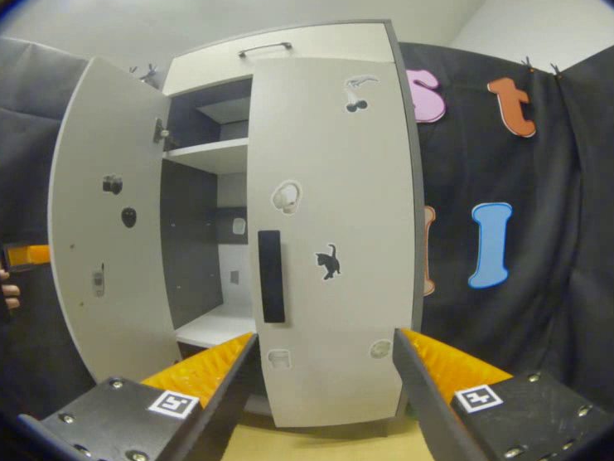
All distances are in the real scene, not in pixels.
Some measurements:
what is distance between pixel (158, 172) and pixel (460, 246)
Reply in plain English. -> Straight line: 0.843 m.
Which is the more faraway one, pixel (383, 186) or pixel (158, 172)? Reply in plain English. -> That would be pixel (158, 172).
Tell me how far into the scene pixel (129, 312) sits, measured from the camera. Reply in plain English. -> Estimated at 0.374 m.
How far does pixel (126, 361) sit from pixel (129, 312)? Reply in plain English. -> Just about 0.103 m.
From this vantage point, how far off is pixel (460, 246)? Reply in plain English. -> Estimated at 0.723 m.
Work out how far pixel (416, 209) is from the camera's viewpoint. Reply in plain English. -> Close to 0.392 m.
what is distance between pixel (383, 186) and pixel (416, 209)
Reply in plain English. -> roughly 0.069 m
